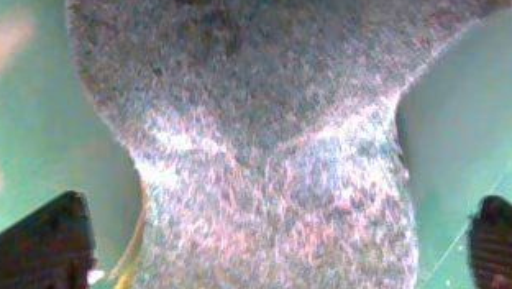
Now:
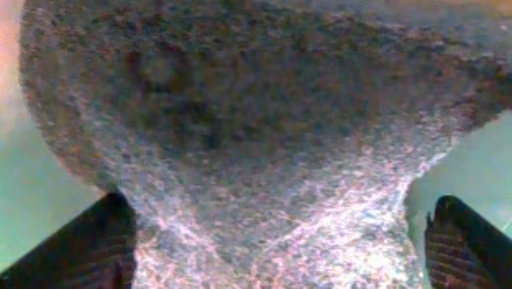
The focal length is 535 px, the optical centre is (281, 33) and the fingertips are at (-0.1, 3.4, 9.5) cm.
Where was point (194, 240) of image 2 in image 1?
[215, 150]
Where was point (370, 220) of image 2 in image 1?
[364, 135]
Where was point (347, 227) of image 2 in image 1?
[344, 140]
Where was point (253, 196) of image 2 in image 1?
[266, 96]
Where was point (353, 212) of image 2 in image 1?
[350, 125]
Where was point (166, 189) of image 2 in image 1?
[191, 99]
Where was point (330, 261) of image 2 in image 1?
[331, 175]
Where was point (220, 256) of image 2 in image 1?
[238, 162]
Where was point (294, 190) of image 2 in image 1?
[300, 92]
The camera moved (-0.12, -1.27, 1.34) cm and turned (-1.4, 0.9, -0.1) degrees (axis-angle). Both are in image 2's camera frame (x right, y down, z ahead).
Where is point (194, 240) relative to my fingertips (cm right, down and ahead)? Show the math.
Match in image 1: (215, 150)
Lens distortion: small
Corrected for the turn = (215, 150) rotated by (1.4, -0.9, 0.1) degrees = (207, 136)
Disparity in y = 136 − 240 = -104 px
Pixels from centre = 136 − 33 = 103 px
Depth = (focal length × move down − pixels from centre × move ahead) ÷ disparity = (535 × (-1.27) − 103 × 1.34) ÷ (-104) = (-679.45 − 138.02) ÷ (-104) = -817.47 ÷ (-104) = 7.9 cm
Right of the camera = (x − centre x) × depth ÷ focal length = (194 − 281) × 7.9 ÷ 535 = -1.3 cm
Down from the camera = (y − centre y) × depth ÷ focal length = (240 − 33) × 7.9 ÷ 535 = 3.1 cm
Offset = (right, down, depth) − fingertips = (-1.3, 3.1, 7.9) − (-0.1, 3.4, 9.5) = (-1.2, -0.3, -1.6) cm
Would closing now pinch that exact spot? maybe
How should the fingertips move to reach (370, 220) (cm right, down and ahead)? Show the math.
Match in image 1: (364, 135)
Lens distortion: small
Corrected for the turn = (364, 135) rotated by (1.4, -0.9, 0.1) degrees = (355, 121)
Disparity in y = 121 − 220 = -99 px
Pixels from centre = 121 − 33 = 88 px
Depth = (focal length × move down − pixels from centre × move ahead) ÷ disparity = (535 × (-1.27) − 88 × 1.34) ÷ (-99) = (-679.45 − 117.92) ÷ (-99) = -797.37 ÷ (-99) = 8.1 cm
Right of the camera = (x − centre x) × depth ÷ focal length = (370 − 281) × 8.1 ÷ 535 = 1.3 cm
Down from the camera = (y − centre y) × depth ÷ focal length = (220 − 33) × 8.1 ÷ 535 = 2.8 cm
Offset = (right, down, depth) − fingertips = (1.3, 2.8, 8.1) − (-0.1, 3.4, 9.5) = (1.4, -0.6, -1.4) cm
Would closing now pinch that exact spot? maybe
